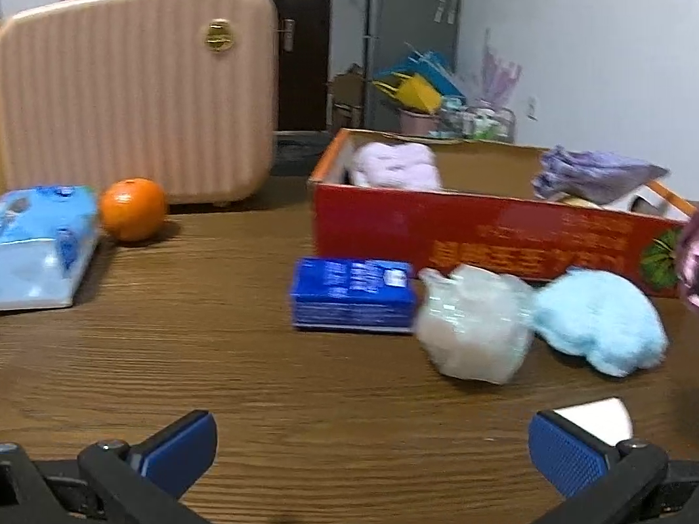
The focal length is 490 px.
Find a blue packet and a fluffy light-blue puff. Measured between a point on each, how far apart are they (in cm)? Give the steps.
Blue packet: at (354, 294), depth ~ 28.8 cm
Fluffy light-blue puff: at (600, 326), depth ~ 26.6 cm
Gap across the image ~ 14.5 cm
Depth gap = 28.8 - 26.6 = 2.2 cm
Distance = sqrt(gap across the image**2 + depth gap**2) = sqrt(14.5**2 + 2.2**2) = 14.7 cm
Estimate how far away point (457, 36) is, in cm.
266.4
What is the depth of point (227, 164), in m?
0.45
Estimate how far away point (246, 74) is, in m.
0.41
